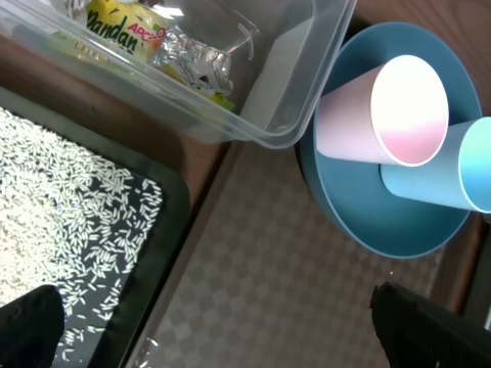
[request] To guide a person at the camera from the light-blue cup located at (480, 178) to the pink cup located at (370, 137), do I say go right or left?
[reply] left
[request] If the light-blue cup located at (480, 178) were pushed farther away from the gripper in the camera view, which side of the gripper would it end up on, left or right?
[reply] right
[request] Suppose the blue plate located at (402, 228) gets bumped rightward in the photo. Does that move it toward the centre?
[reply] no
